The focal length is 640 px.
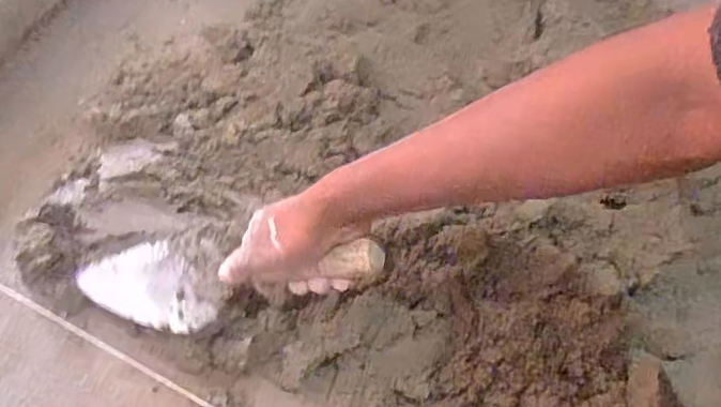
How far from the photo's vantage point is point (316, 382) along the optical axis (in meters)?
0.583

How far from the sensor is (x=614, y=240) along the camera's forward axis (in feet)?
2.042

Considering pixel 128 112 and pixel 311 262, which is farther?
pixel 128 112

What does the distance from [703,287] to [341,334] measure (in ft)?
1.215

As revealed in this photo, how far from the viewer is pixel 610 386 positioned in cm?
57.9

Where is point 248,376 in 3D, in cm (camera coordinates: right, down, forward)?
(-10.2, 15.8, 58.2)

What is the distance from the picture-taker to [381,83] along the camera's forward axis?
2.244 feet

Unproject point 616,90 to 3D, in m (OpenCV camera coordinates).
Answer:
(0.141, -0.062, 0.351)

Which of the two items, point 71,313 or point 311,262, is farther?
point 71,313

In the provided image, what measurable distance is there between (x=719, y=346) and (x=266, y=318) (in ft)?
1.442

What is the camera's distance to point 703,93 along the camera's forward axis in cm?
32.4

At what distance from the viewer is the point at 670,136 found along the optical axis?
1.117 feet

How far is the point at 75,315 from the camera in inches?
23.68

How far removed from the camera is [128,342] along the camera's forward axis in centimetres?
60.2

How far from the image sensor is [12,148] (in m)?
0.664

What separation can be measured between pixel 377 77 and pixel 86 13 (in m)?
0.331

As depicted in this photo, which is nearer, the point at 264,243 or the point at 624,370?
the point at 264,243

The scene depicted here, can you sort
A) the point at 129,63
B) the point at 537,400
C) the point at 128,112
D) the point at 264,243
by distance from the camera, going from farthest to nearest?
the point at 129,63, the point at 128,112, the point at 537,400, the point at 264,243

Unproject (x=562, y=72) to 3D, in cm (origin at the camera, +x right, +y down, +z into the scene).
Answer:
(11.7, -7.6, 36.8)

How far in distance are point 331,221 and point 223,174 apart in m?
0.208

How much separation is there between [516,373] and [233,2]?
519mm

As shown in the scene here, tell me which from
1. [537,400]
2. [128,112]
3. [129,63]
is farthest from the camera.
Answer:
[129,63]

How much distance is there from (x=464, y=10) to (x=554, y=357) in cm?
40.4
